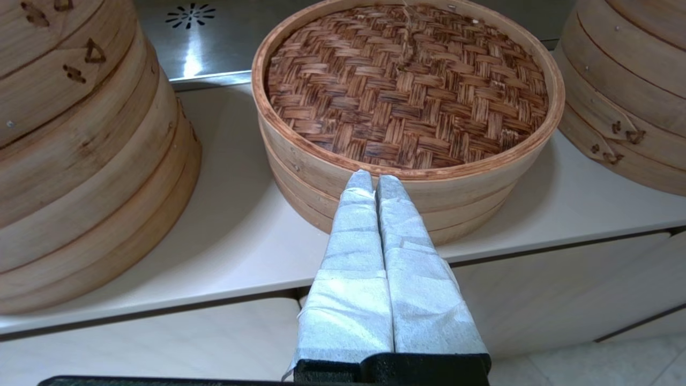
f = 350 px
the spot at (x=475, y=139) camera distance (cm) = 28
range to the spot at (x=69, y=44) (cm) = 21
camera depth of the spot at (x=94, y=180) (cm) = 25
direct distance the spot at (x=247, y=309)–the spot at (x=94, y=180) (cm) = 18
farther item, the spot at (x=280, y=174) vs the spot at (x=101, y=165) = spot at (x=280, y=174)
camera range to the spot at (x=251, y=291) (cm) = 33
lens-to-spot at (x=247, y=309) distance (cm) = 36
